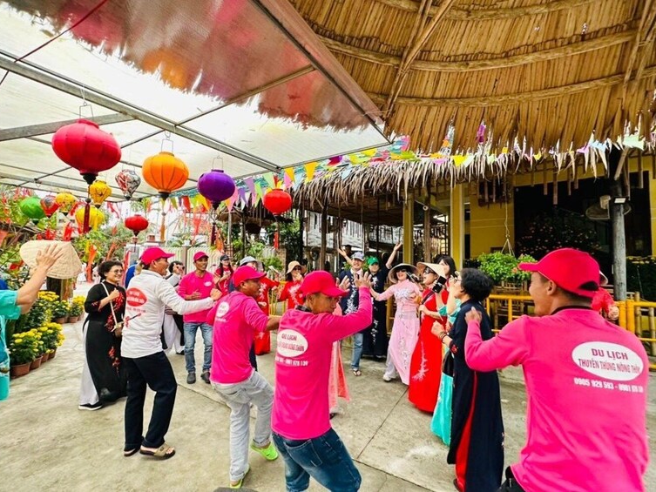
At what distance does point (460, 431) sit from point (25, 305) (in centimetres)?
302

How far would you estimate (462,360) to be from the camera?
233 cm

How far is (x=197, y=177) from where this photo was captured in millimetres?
4399

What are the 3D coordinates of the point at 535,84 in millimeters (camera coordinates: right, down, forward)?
(1406, -1099, 2135)

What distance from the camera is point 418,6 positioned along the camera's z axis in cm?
162

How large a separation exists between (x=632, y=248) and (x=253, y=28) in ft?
30.4

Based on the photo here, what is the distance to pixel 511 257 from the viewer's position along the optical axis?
5.49 metres

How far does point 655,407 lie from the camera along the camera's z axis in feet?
12.4

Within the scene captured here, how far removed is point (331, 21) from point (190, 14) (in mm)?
696

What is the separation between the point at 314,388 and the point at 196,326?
3465 mm

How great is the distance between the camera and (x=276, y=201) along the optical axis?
14.0 feet

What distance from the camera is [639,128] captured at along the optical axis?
7.90ft

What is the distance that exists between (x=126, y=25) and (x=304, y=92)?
3.21 ft

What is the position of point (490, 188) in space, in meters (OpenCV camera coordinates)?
(3.94, -1.40, 7.65)

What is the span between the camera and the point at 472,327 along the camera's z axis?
1.63 metres

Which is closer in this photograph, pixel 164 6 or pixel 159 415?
pixel 164 6

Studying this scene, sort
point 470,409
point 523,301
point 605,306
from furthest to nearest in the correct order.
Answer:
point 523,301 > point 605,306 > point 470,409

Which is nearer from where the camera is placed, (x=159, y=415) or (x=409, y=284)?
(x=159, y=415)

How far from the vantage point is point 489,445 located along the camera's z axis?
216 centimetres

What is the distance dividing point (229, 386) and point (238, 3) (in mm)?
2463

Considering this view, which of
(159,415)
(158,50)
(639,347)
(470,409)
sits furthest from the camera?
(159,415)

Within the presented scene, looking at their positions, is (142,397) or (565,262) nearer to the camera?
(565,262)

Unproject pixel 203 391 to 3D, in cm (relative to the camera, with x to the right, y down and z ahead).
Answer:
(-169, 198, 424)
